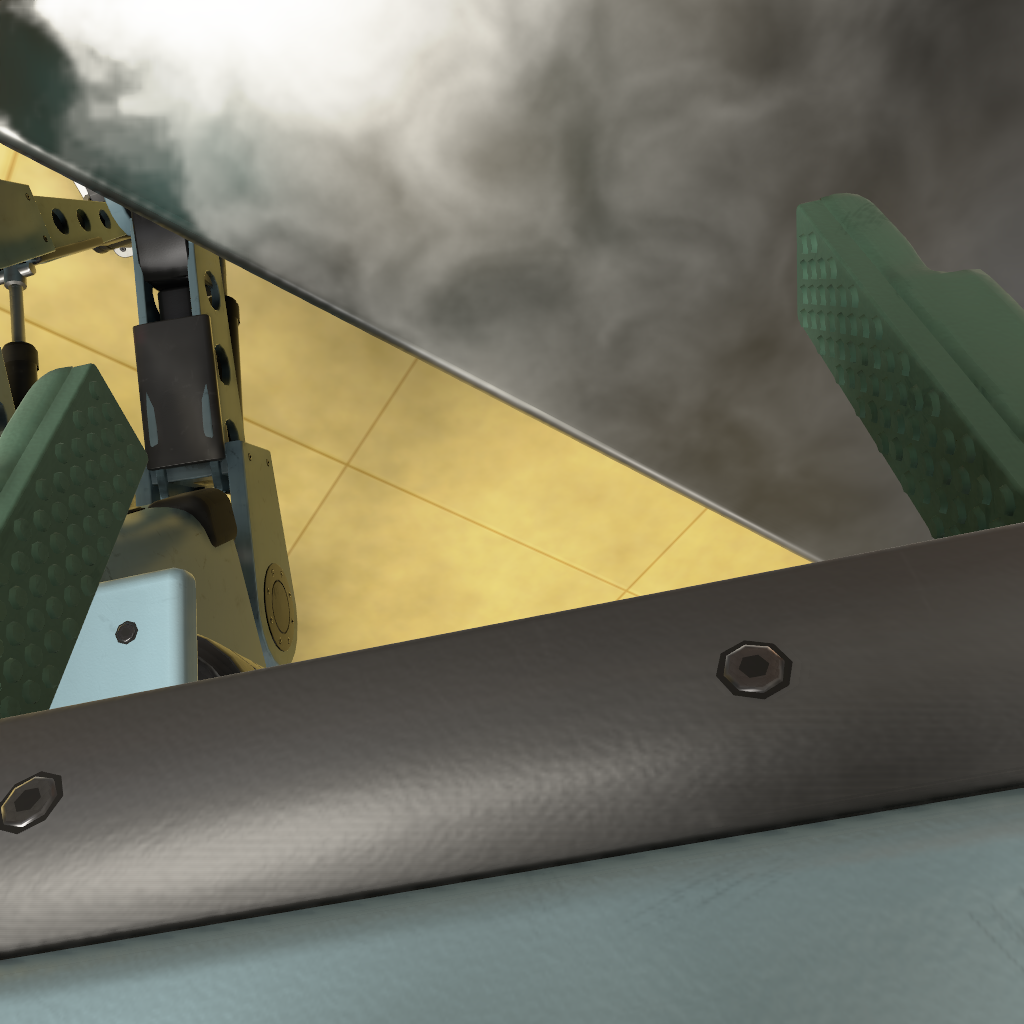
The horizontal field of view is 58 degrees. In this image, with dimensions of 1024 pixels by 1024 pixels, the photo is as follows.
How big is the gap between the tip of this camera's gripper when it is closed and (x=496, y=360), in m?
0.284

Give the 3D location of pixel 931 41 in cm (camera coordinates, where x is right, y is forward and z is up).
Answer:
(16.0, 35.4, 17.9)

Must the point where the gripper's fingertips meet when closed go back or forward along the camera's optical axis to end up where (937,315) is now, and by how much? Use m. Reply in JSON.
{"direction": "back", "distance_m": 0.042}

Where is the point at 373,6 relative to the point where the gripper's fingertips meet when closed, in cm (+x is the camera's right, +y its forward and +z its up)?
(-4.0, 18.5, 15.4)

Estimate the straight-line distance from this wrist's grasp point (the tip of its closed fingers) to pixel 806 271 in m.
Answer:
0.056

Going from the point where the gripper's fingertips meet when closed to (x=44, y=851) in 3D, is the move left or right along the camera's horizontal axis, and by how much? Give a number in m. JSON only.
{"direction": "left", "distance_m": 0.021}

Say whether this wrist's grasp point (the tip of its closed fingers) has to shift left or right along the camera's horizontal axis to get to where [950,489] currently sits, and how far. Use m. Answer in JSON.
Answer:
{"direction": "right", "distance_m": 0.058}

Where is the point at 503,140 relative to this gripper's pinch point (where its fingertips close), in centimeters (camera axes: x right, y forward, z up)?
(0.7, 21.7, 11.9)

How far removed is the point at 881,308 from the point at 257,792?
9.1 centimetres

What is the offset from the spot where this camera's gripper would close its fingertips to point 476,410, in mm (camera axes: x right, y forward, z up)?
(-48, 1368, 138)

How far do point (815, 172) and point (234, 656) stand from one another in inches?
11.77

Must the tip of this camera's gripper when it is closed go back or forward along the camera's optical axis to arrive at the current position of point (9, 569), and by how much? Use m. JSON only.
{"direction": "back", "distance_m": 0.033}

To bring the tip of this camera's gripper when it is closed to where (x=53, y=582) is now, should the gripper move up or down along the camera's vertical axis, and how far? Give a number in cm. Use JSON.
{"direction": "down", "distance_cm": 3.7}

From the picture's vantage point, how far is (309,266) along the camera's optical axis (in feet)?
1.298

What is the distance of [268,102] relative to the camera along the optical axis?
35.3cm

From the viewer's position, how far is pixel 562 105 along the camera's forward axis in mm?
360

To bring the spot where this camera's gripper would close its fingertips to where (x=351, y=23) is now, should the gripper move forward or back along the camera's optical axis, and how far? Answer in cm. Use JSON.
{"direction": "forward", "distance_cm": 18.8}

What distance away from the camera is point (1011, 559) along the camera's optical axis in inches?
2.47

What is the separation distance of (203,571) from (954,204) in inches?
18.63

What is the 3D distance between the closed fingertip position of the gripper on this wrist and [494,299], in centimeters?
26.9
